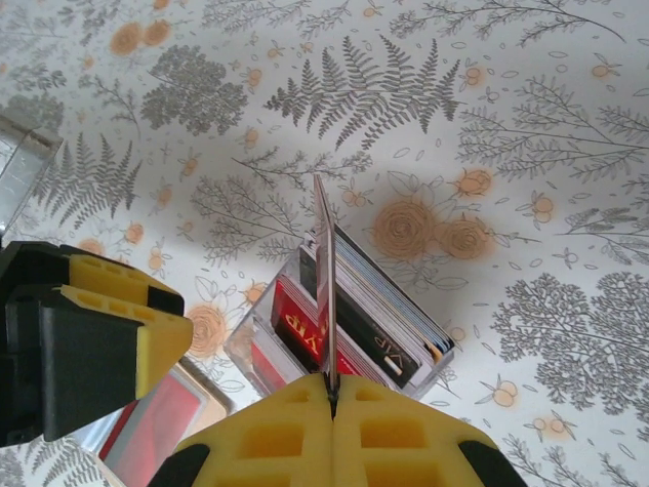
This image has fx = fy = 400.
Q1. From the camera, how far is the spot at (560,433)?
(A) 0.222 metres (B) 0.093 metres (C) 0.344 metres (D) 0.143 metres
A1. A

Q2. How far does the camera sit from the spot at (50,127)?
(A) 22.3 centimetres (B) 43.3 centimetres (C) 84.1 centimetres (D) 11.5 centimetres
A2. B

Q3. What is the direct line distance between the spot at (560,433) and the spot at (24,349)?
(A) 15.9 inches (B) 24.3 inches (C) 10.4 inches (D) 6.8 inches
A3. C

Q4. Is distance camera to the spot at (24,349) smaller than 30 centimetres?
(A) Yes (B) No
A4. A

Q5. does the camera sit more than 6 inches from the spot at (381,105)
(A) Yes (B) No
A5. A

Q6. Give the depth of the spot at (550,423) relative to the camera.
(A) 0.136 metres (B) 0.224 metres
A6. B

